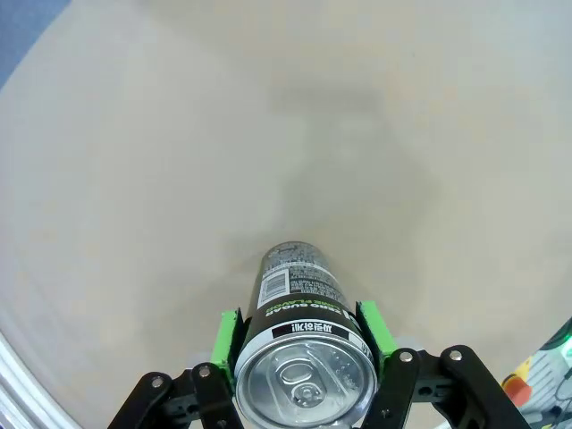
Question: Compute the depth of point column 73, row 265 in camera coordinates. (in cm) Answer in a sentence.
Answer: It's about 25.9cm away.

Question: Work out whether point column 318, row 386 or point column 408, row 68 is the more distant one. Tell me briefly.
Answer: Probably point column 408, row 68.

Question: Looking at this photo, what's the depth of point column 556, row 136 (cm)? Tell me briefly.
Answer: 22.4cm from the camera.

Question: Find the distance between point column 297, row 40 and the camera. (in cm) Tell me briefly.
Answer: 22.0cm from the camera.

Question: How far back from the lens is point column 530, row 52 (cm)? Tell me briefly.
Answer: Somewhere near 21.0cm.

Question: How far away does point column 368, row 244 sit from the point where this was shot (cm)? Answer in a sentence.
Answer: The depth is 24.8cm.

